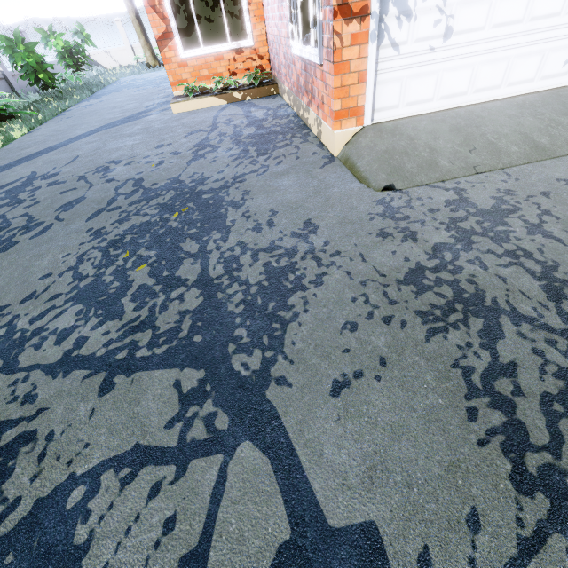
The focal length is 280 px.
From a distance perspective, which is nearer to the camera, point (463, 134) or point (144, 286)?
point (144, 286)

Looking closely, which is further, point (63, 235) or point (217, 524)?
point (63, 235)

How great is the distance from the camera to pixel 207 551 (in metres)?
1.23

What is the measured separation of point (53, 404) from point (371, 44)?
461 cm

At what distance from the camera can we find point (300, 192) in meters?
3.51

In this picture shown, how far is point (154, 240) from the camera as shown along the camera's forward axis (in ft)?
10.3

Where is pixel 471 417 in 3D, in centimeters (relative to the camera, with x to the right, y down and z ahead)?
(98, 69, 148)

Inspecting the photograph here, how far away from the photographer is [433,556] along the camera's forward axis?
114 centimetres

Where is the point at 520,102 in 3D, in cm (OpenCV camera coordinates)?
(325, -249, 390)

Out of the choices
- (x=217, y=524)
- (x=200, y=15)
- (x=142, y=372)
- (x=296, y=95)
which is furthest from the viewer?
(x=200, y=15)

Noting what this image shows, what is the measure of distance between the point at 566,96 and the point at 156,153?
6.46m

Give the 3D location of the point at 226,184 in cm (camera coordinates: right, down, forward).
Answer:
(-80, -139, 396)

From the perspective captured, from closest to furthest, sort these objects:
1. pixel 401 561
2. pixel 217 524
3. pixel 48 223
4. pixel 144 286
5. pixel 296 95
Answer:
pixel 401 561 < pixel 217 524 < pixel 144 286 < pixel 48 223 < pixel 296 95

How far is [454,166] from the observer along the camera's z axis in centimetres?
335

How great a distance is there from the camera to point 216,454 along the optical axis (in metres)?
1.50

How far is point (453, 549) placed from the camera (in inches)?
45.0

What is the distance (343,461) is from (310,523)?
29cm

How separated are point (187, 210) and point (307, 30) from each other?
7571 mm

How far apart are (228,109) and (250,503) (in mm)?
8114

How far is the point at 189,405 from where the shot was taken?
5.65 feet

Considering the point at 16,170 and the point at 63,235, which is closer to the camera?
the point at 63,235

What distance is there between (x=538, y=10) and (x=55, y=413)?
6428mm

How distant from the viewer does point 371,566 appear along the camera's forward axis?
1.14 metres
